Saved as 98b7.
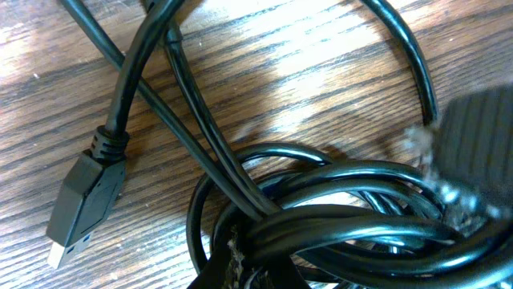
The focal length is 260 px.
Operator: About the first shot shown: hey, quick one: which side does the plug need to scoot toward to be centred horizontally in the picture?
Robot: right
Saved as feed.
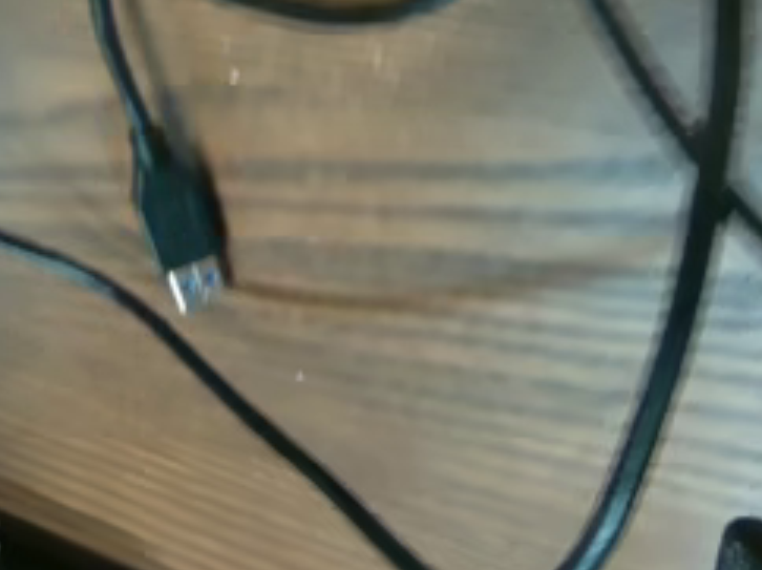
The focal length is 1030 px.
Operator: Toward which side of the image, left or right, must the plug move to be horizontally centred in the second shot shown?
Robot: right
